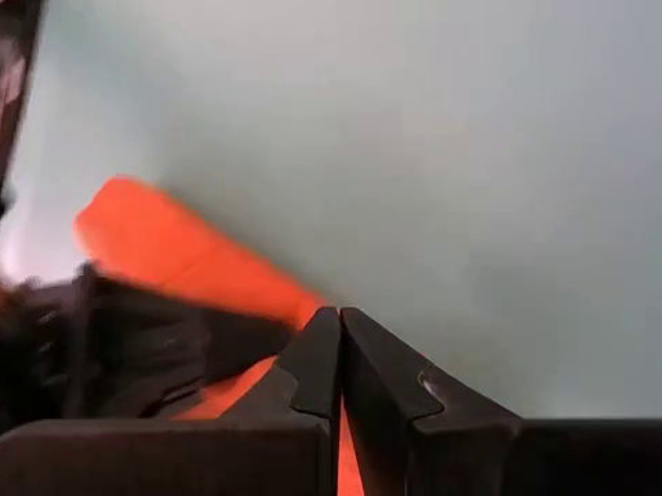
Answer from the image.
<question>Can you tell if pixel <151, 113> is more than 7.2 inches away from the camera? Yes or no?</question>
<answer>yes</answer>
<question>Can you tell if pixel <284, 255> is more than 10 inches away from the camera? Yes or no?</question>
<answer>no</answer>
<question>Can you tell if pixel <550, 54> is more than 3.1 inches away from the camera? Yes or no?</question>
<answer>yes</answer>
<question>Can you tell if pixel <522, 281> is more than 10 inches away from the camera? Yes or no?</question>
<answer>no</answer>
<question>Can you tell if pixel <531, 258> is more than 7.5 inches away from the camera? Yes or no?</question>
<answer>no</answer>
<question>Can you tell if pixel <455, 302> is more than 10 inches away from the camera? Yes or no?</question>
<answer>no</answer>
